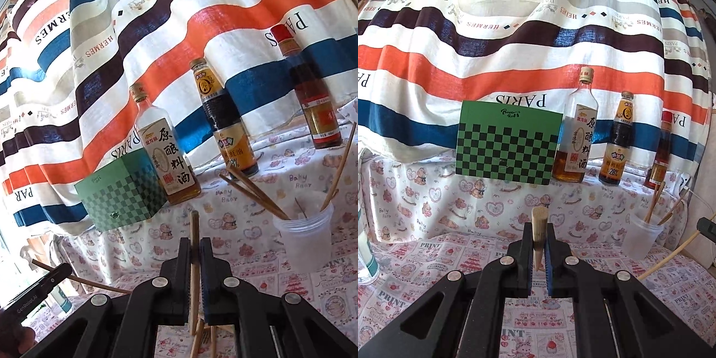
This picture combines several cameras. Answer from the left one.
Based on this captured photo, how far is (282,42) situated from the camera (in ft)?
0.88

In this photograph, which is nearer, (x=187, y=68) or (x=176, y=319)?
(x=176, y=319)

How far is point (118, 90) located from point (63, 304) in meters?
0.56

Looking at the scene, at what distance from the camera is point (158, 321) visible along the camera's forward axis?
6.2 centimetres

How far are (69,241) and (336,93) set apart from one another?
2.599 ft

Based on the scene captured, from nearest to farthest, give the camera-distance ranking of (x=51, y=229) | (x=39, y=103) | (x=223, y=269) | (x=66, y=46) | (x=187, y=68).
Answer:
1. (x=223, y=269)
2. (x=187, y=68)
3. (x=66, y=46)
4. (x=39, y=103)
5. (x=51, y=229)

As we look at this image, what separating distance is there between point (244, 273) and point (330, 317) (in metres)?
0.18

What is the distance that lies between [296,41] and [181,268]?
0.41 m

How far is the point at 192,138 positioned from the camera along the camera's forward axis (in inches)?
16.12

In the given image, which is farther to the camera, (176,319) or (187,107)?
(187,107)

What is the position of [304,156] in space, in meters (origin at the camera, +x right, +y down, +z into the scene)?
(0.220, -0.043, 0.297)

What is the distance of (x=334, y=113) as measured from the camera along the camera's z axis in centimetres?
26.7

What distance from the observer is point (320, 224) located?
0.20 meters

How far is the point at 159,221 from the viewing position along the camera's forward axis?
15.59 inches

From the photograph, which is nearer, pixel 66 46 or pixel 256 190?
pixel 256 190

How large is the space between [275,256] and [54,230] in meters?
0.65

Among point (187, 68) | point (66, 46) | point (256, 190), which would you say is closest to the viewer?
point (256, 190)

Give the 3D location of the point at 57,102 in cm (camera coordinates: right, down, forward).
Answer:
(-40.9, -25.9, 53.7)

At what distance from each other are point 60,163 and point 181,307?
585 mm

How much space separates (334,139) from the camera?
270 mm

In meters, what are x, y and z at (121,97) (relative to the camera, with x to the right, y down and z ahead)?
(-0.147, -0.203, 0.454)

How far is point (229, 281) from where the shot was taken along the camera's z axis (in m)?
0.07

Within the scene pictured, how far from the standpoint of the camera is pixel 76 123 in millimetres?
530
